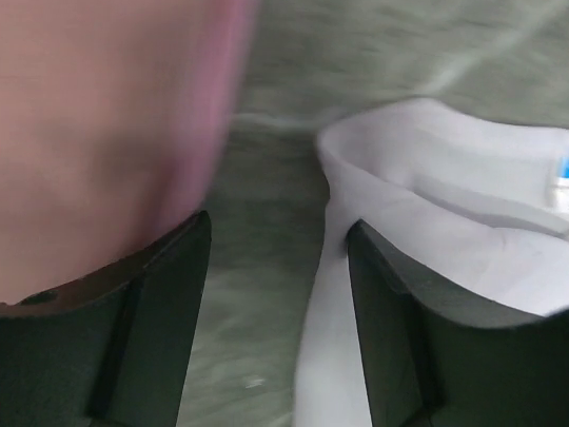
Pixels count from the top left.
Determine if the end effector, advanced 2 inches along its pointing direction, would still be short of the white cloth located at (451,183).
no

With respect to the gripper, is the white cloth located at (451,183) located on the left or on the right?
right

